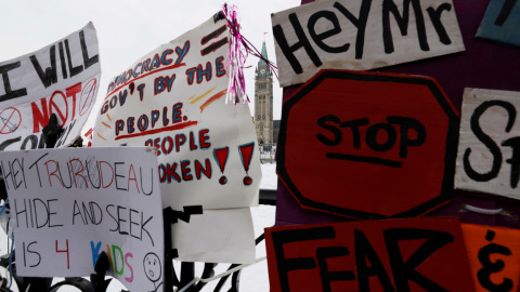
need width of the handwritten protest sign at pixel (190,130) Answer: about 467 millimeters
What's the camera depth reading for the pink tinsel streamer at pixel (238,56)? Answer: about 984 millimeters
